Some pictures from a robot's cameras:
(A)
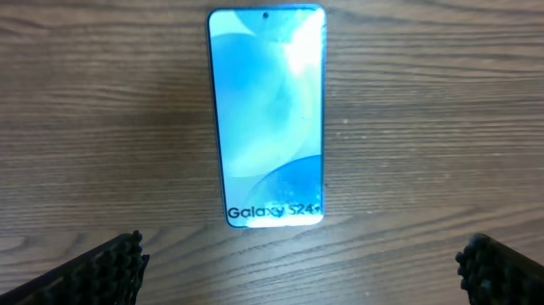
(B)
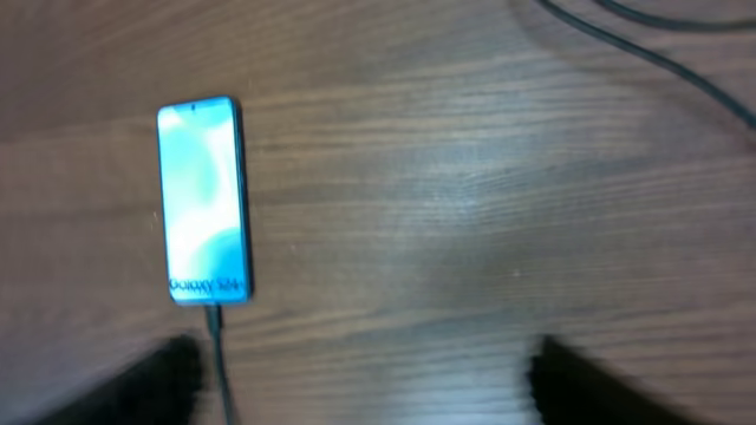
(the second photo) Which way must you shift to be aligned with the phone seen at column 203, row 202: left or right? Left
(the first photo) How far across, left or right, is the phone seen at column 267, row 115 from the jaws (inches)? Left: 0.6 in
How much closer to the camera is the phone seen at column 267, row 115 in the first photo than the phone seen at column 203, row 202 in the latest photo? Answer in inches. 3.4 in
